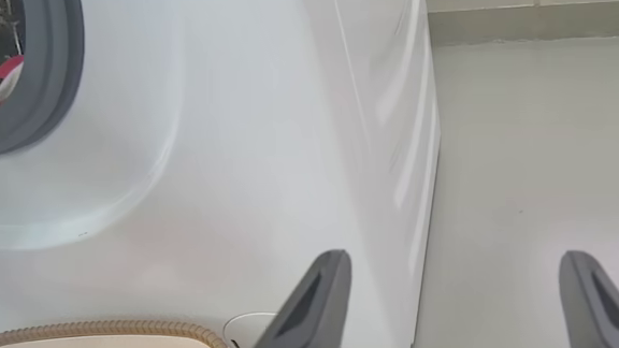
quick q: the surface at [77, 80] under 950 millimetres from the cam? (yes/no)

Yes.

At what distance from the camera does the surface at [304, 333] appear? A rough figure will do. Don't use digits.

Eighty-four millimetres.

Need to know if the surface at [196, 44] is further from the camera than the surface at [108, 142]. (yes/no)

No.

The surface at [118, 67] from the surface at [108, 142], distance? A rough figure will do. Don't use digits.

Sixty-seven millimetres.

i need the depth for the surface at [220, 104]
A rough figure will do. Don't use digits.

Three hundred forty-five millimetres.

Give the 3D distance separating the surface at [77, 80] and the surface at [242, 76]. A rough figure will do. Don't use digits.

One hundred twenty-five millimetres.

